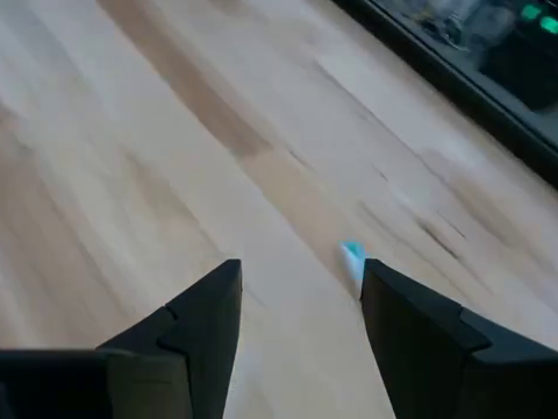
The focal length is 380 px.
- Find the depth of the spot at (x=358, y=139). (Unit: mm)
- 277 millimetres
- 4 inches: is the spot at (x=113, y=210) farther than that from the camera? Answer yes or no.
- Yes
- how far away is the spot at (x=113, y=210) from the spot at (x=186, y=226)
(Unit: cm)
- 3.8 centimetres
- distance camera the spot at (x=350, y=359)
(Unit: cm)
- 18.1 centimetres
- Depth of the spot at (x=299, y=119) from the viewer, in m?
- 0.271 metres
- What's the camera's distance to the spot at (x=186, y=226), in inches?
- 7.7 inches
